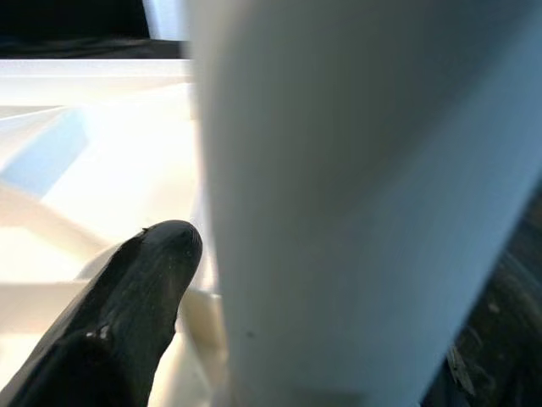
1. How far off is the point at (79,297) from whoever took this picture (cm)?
It's roughly 6.3 cm from the lens.
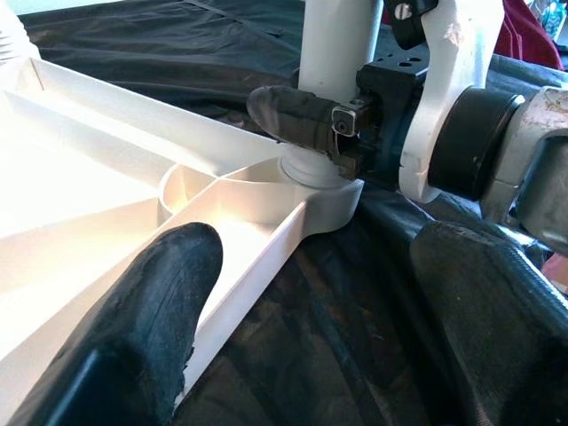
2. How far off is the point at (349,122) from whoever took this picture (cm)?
It's roughly 14.6 cm from the lens.
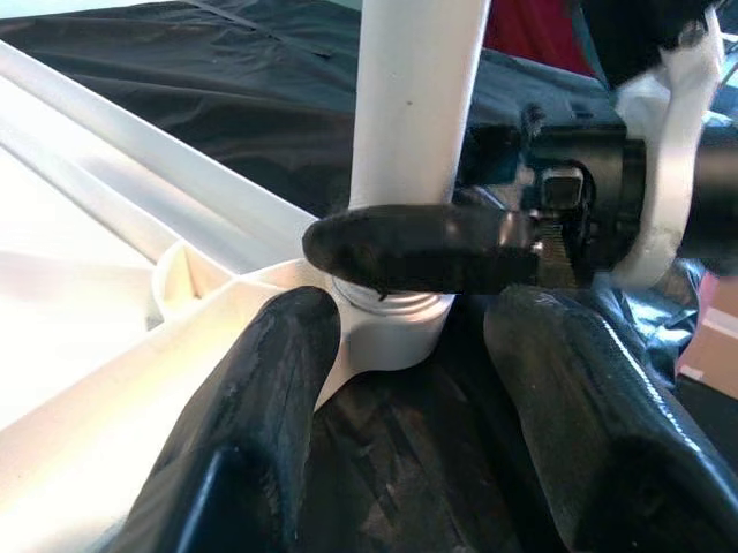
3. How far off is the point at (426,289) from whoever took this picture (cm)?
It's roughly 14.7 cm from the lens.
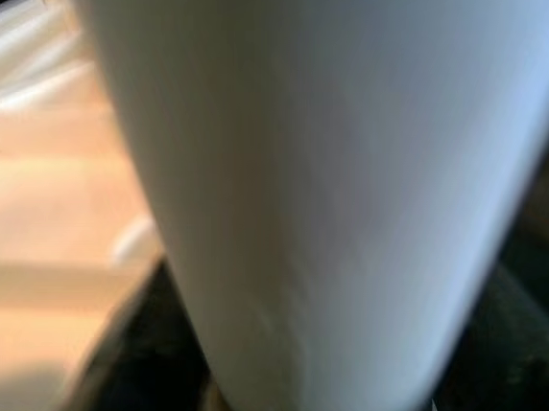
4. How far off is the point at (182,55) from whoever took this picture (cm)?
It's roughly 4.5 cm from the lens.
